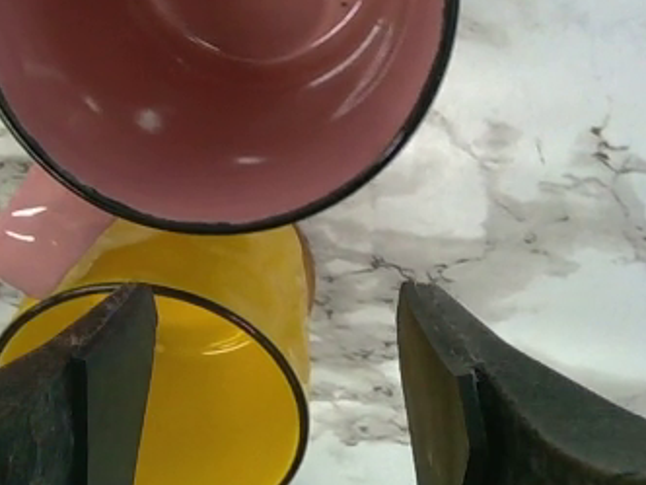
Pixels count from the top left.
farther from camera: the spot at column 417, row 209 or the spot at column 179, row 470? Between the spot at column 417, row 209 and the spot at column 179, row 470, the object deeper in the scene is the spot at column 417, row 209.
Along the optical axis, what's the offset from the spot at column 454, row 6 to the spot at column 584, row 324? The front-to-back separation from the spot at column 454, row 6 back to the spot at column 584, row 324 is 7.0 inches.
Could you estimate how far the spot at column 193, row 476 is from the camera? The distance from the camera to the spot at column 193, row 476 is 9.5 inches.
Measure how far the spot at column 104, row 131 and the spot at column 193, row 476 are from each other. distance from the spot at column 104, row 131 to the spot at column 193, row 476 is roughly 5.0 inches
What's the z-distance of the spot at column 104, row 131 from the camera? The camera is separated from the spot at column 104, row 131 by 6.2 inches.
